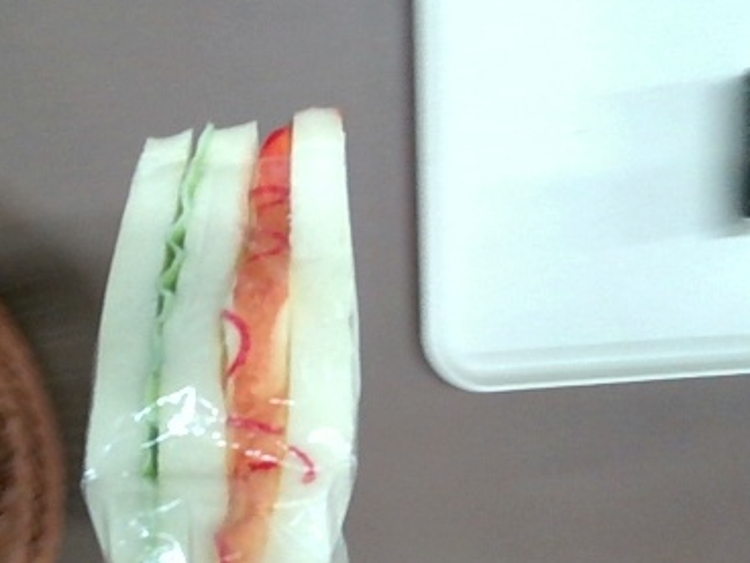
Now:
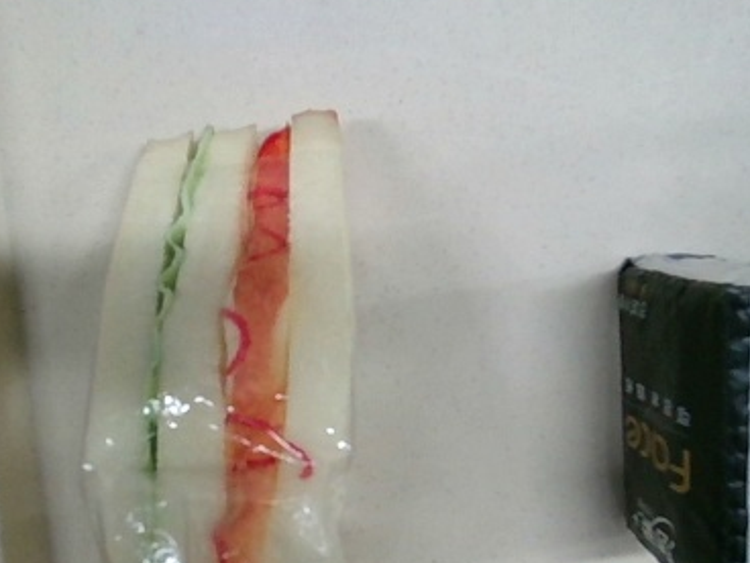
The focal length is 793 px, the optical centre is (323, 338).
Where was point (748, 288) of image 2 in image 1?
out of view
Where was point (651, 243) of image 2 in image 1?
out of view
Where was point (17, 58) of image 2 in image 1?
out of view
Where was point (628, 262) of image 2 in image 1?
out of view
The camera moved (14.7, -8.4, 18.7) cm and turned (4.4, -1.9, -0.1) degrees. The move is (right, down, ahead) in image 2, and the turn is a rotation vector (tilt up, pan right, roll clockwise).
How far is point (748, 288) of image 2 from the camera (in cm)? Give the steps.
Match in image 1: out of view, so can't triangulate
Estimated depth ≈ 15.6 cm
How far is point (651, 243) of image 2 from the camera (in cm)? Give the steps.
Match in image 1: out of view, so can't triangulate
Estimated depth ≈ 20.5 cm
